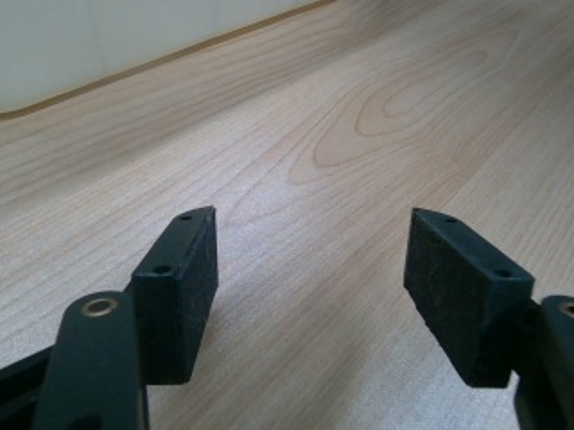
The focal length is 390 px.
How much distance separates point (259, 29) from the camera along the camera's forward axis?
20.6 centimetres

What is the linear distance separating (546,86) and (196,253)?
0.237m

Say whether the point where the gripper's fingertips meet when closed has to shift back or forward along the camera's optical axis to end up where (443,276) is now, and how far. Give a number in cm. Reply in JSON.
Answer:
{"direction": "back", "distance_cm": 3.2}

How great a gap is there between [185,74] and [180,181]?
63 mm

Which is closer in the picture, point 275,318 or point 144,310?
point 144,310

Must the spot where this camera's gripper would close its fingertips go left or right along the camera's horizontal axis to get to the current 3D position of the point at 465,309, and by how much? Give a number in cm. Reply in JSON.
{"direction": "right", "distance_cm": 2.8}

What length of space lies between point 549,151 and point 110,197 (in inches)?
7.71

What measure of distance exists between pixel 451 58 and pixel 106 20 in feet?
0.600

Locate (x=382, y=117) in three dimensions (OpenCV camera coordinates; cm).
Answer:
(4.4, -4.5, 18.0)

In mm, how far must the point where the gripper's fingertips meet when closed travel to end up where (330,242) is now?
22

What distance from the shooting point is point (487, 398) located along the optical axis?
0.364 ft

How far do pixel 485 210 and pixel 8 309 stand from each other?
0.165m

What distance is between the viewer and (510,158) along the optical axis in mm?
180

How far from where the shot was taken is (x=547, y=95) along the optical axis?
0.220 metres

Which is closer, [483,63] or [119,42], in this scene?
[119,42]

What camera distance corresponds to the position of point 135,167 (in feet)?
0.449

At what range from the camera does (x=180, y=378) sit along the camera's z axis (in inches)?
2.71

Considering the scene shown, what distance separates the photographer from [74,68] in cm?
14.2

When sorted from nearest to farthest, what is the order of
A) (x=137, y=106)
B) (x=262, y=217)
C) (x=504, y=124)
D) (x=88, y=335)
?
(x=88, y=335) < (x=262, y=217) < (x=137, y=106) < (x=504, y=124)

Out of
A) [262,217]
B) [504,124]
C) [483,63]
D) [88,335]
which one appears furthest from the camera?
[483,63]

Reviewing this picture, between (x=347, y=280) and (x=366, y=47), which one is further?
(x=366, y=47)

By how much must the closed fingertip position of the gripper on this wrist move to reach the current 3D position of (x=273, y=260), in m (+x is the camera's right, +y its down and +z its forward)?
(-0.010, 0.007, 0.011)

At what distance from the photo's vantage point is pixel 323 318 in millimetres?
116

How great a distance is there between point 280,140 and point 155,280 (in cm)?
10.3

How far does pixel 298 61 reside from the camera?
194 millimetres

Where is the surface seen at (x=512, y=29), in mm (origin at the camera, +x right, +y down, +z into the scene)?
(151, -124, 264)

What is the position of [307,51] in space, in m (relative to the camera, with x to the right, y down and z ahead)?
(0.010, -0.085, 0.202)
